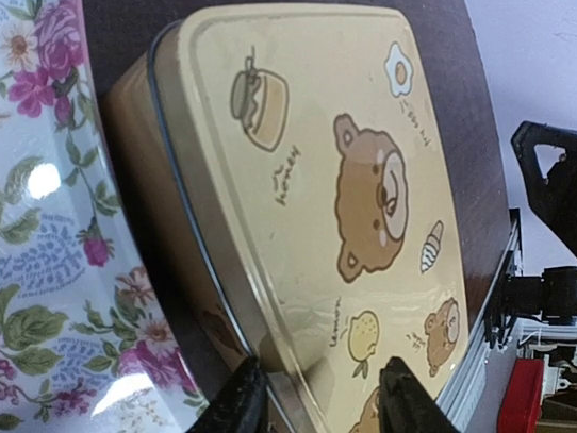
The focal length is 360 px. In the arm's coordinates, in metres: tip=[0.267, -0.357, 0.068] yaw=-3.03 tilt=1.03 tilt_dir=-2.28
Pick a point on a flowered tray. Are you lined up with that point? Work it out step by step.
Flowered tray: pixel (75, 352)
Going straight down, the gripper lands at: (310, 369)
Error right in the picture ≈ -0.056 m
Error up in the picture ≈ -0.001 m
Picture right, in the arm's axes = (cos(yaw), sin(yaw)) = (cos(-3.03), sin(-3.03)) = (-0.994, -0.111)
Picture up, in the arm's axes = (-sin(yaw), cos(yaw)) = (0.111, -0.994)
Move = error right · picture right + error up · picture up = -0.056 · (-0.994, -0.111) + (-0.001) · (0.111, -0.994) = (0.056, 0.007) m
Target = tip + move = (0.267, -0.357) + (0.056, 0.007) = (0.323, -0.350) m
Length of the move = √(0.056² + 0.007²) = 0.056 m
Lined up (within 0.02 m)? 0.056 ≥ 0.02, so no
